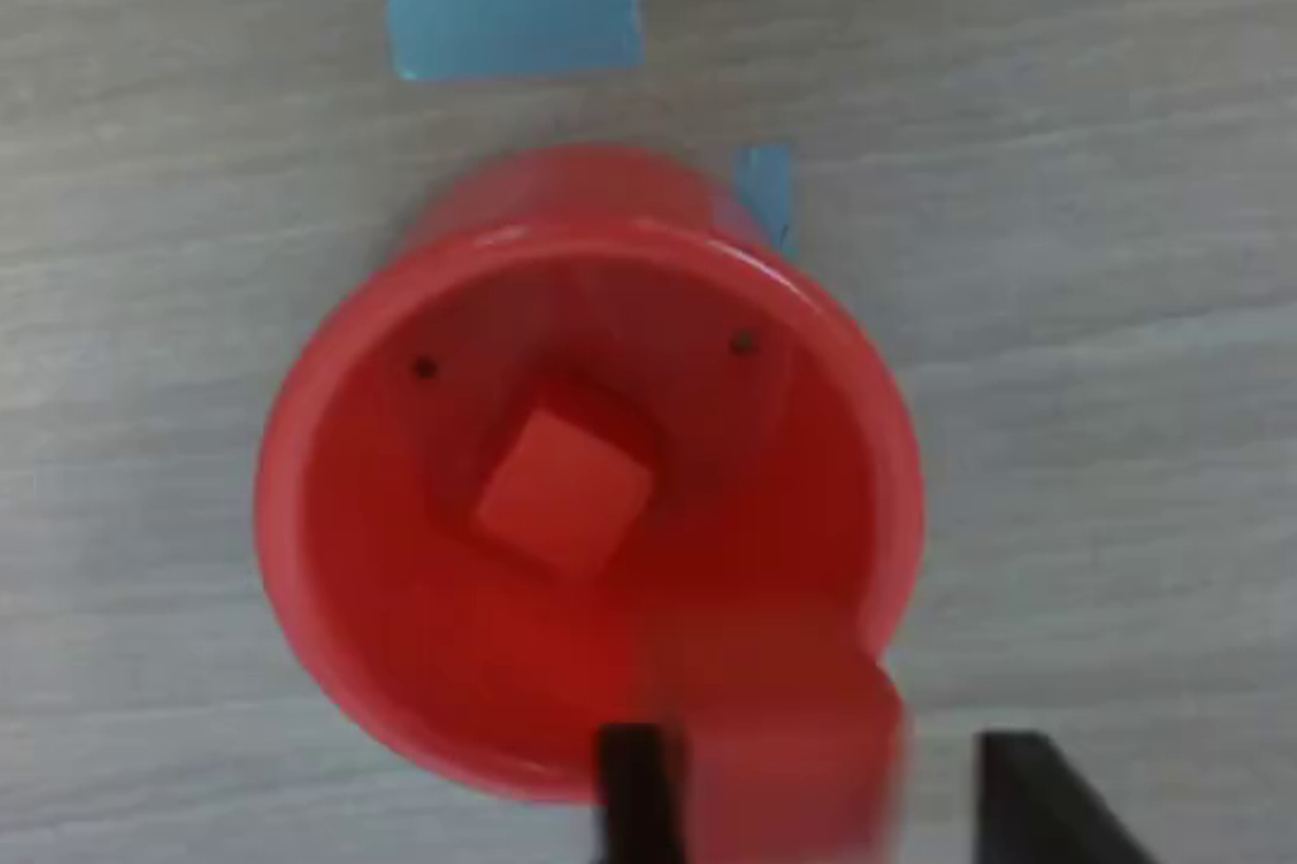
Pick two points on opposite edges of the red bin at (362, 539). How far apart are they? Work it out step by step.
True size ≈ 9.1 cm
Opposite edges: (275, 613), (855, 323)
Size in pixels = √((855 − 275)² + (613 − 323)²) = 648 px
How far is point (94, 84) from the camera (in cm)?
26.1
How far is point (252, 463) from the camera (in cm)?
28.6
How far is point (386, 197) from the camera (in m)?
0.267
